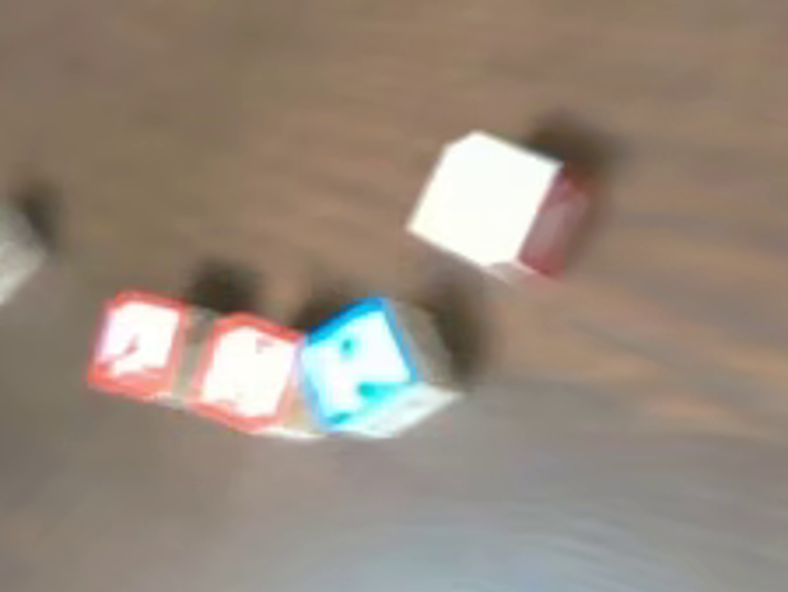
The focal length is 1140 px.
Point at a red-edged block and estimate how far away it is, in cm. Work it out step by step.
Pixel: (152, 324)
Edge pixels: (129, 395), (161, 299)
Apparent size = √((161 - 129)² + (395 - 299)²) = 101 px
Actual size ≈ 3.2 cm
Depth = focal length × actual size / apparent size = 1140 × 3.2 / 101 = 36.1 cm
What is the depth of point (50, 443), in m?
0.41
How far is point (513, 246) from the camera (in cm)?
31.0
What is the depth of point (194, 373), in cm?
36.3
